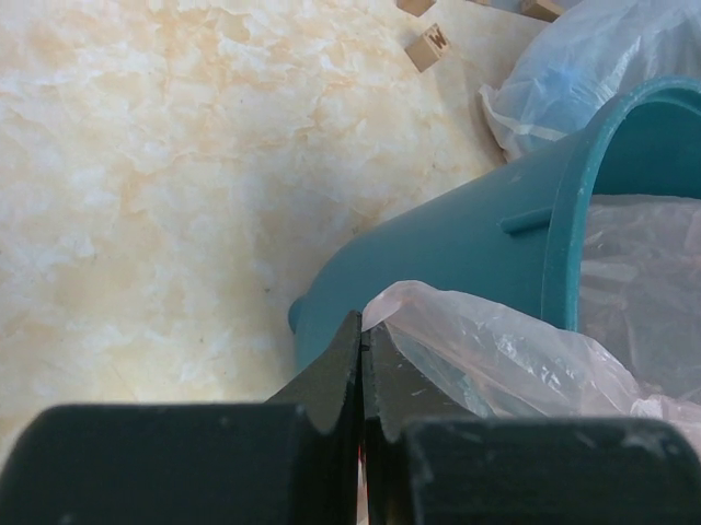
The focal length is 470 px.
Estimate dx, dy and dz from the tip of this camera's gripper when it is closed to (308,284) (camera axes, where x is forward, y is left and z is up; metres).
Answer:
(0.251, 0.039, 0.001)

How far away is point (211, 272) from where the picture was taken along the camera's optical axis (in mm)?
360

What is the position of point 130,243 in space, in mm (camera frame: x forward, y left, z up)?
(334, 154, 13)

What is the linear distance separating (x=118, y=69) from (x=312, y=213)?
0.591ft

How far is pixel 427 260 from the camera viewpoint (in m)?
0.203

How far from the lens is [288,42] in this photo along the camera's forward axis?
423 mm

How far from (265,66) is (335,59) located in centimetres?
7.4

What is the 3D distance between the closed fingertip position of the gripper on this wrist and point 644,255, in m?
0.152

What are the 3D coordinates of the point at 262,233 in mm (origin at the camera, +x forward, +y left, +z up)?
(385, 71, 23)

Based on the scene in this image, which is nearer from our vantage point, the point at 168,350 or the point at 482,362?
the point at 482,362

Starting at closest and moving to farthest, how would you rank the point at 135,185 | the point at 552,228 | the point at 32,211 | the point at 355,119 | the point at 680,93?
1. the point at 552,228
2. the point at 680,93
3. the point at 32,211
4. the point at 135,185
5. the point at 355,119

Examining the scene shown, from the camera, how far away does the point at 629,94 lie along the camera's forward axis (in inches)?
6.89

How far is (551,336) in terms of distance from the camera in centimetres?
12.8

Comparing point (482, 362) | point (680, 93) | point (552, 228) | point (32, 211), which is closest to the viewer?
point (482, 362)

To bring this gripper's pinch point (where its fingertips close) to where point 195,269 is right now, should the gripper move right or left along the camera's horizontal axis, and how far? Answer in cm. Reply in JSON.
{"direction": "left", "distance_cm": 11.9}

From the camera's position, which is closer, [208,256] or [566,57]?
[208,256]

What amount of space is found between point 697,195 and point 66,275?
1.284 feet

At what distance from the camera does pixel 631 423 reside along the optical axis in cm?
3.3

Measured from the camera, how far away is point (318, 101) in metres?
0.431

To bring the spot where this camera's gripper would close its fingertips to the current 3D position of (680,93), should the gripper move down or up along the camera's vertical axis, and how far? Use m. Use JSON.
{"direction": "up", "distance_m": 0.095}

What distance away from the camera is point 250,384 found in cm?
36.4

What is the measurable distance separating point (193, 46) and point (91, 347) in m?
0.241

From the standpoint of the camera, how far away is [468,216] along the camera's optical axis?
19.8cm

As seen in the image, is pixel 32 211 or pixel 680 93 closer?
pixel 680 93

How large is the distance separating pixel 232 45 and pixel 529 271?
1.118 feet

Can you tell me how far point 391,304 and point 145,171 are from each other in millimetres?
280

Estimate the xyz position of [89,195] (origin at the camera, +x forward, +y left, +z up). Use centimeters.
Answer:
(32.5, 17.8, 4.6)
